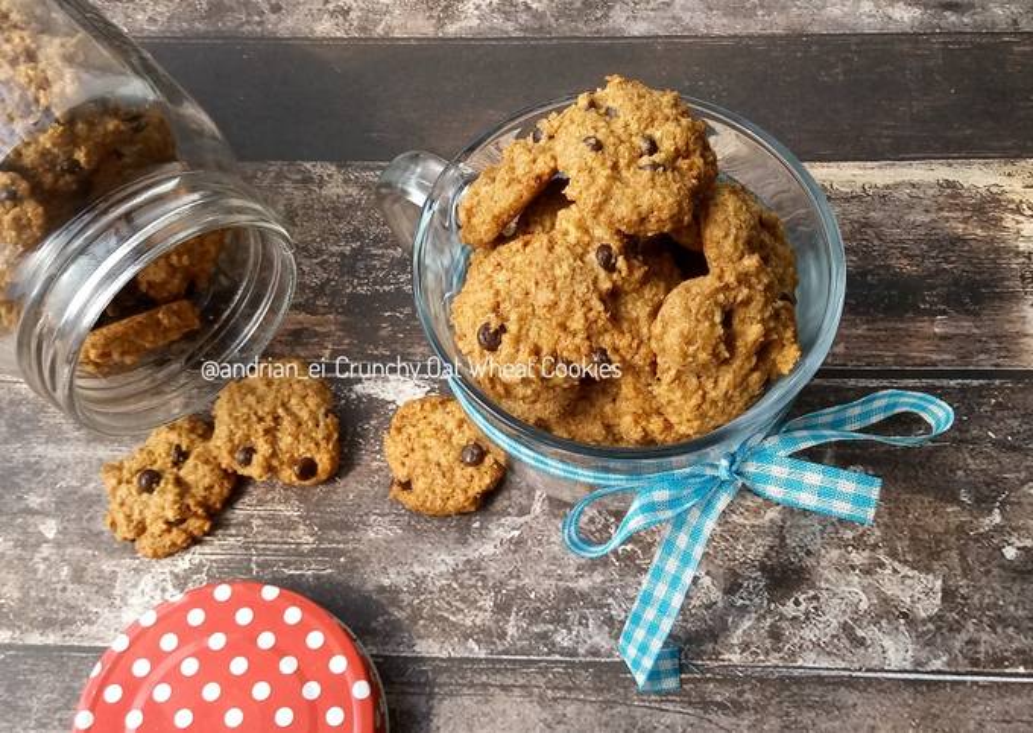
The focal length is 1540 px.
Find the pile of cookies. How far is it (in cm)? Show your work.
Position in the image: (622, 277)
Opposite edges: (546, 119), (698, 435)
Size in the image = √((698 − 546)² + (435 − 119)²) = 351 px
True size ≈ 7.8 cm
Distance = focal length × true size ÷ size in the image = 1540 × 7.8 ÷ 351 = 34.2 cm
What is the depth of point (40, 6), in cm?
37.1
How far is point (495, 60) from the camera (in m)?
0.46
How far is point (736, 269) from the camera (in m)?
0.34
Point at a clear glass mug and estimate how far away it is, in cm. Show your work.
Position in the image: (742, 160)
Opposite edges: (413, 260), (842, 301)
Size in the image = √((842 − 413)² + (301 − 260)²) = 431 px
True size ≈ 10.4 cm
Distance = focal length × true size ÷ size in the image = 1540 × 10.4 ÷ 431 = 37.2 cm
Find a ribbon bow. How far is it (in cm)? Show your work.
Position in the image: (713, 495)
Opposite edges: (581, 554), (945, 403)
Size in the image = √((945 − 581)² + (554 − 403)²) = 394 px
True size ≈ 9.7 cm
Distance = focal length × true size ÷ size in the image = 1540 × 9.7 ÷ 394 = 37.9 cm
